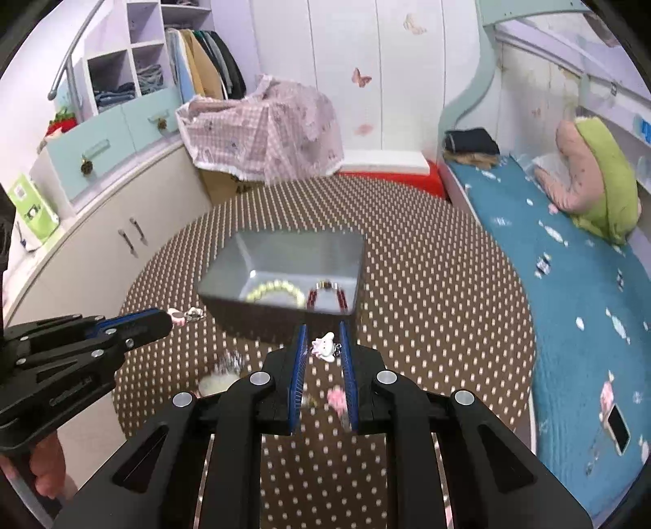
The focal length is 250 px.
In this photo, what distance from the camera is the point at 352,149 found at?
1.559 meters

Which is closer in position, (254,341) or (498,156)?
(254,341)

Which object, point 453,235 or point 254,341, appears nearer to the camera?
point 254,341

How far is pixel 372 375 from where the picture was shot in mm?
78

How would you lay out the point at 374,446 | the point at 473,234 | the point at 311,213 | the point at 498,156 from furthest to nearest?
the point at 498,156, the point at 311,213, the point at 473,234, the point at 374,446

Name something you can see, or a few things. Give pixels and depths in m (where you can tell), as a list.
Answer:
- pale stone pendant (216, 383): 0.205 m
- white-pink charm (323, 349)
- silver chain (228, 360)

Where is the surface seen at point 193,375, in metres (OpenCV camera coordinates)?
(-0.132, 0.108, 0.220)

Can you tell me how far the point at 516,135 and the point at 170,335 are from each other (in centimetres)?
201.4

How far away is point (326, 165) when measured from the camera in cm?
131.2

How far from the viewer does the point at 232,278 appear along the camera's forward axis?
0.882 feet

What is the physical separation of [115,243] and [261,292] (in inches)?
30.13

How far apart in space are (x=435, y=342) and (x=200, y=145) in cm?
116.1

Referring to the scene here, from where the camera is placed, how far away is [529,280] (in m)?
0.586

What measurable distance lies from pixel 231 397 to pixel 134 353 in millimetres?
283

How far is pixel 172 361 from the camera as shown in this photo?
0.763 ft

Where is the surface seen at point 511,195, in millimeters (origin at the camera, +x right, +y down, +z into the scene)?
(931, -369, 931)

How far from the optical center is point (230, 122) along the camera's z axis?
840 mm

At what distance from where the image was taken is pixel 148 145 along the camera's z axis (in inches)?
32.33
